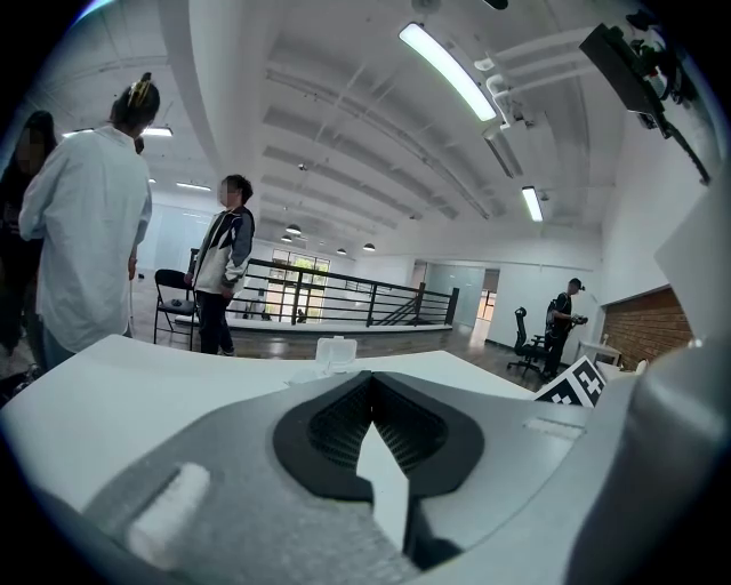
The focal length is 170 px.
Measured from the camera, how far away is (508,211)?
3476 millimetres

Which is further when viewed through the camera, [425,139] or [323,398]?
[425,139]

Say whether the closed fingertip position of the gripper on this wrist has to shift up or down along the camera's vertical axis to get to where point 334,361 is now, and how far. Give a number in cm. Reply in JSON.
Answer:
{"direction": "down", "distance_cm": 8.9}

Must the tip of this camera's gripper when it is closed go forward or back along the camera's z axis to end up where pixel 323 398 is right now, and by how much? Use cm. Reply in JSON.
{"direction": "back", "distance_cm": 3.9}

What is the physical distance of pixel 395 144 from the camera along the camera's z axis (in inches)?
99.25

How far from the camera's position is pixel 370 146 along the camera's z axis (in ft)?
8.92

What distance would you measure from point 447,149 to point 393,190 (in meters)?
2.01

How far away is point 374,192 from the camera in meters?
4.35

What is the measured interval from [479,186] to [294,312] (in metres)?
4.34

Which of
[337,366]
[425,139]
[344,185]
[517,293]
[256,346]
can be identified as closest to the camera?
[337,366]

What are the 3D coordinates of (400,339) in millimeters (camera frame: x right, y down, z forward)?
(619, 961, 3107)

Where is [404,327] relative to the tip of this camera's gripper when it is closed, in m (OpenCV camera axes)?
(0.830, 0.811, 3.611)

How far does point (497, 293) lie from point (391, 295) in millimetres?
2690

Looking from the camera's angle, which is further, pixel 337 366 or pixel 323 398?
pixel 337 366

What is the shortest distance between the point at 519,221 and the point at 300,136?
5218 mm

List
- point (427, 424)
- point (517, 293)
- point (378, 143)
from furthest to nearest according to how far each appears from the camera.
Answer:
point (517, 293) → point (378, 143) → point (427, 424)

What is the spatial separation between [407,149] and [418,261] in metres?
3.44

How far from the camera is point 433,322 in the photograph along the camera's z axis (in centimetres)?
411.8

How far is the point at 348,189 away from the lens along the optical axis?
4.27 metres

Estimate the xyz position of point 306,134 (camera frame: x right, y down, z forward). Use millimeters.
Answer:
(-1060, -2713, 2339)

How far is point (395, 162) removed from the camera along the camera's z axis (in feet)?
10.11

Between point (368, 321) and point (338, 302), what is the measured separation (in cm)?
71.6

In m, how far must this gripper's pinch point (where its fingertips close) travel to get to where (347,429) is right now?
0.04

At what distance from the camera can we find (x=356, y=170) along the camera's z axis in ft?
11.74

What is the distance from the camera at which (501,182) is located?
2569mm

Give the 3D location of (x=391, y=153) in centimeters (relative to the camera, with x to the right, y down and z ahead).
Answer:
(46.4, -259.8, 281.3)
